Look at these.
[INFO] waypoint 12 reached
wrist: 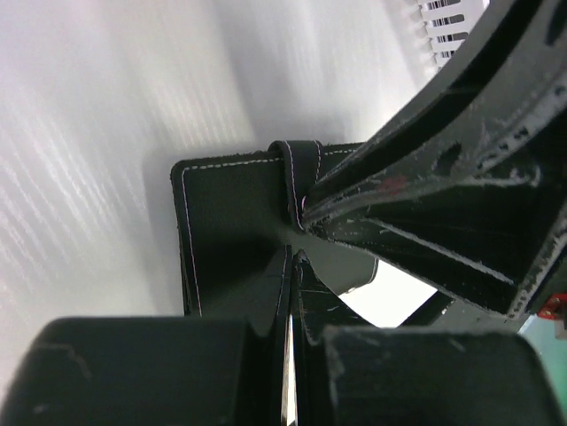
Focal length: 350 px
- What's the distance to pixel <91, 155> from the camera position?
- 11.5 cm
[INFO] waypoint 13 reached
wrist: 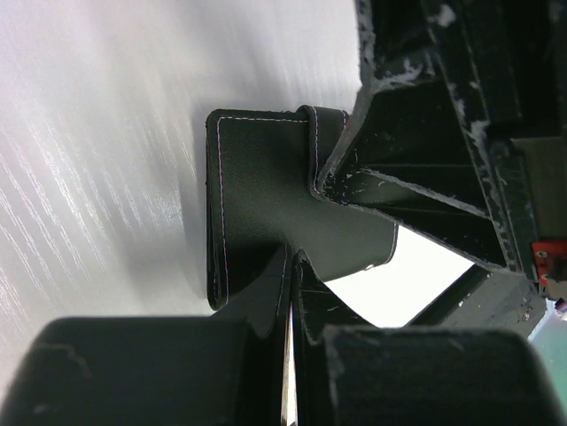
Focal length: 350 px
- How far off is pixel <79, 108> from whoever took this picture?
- 10.8 cm
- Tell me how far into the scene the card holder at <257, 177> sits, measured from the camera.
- 13.7 cm
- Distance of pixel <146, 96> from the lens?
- 11.9 cm
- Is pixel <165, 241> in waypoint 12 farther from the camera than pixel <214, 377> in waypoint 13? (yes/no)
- Yes
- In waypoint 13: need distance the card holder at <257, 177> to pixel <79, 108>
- 6.4 cm
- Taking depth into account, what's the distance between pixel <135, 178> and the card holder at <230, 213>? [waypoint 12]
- 3.7 cm
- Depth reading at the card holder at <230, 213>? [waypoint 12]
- 13.5 cm
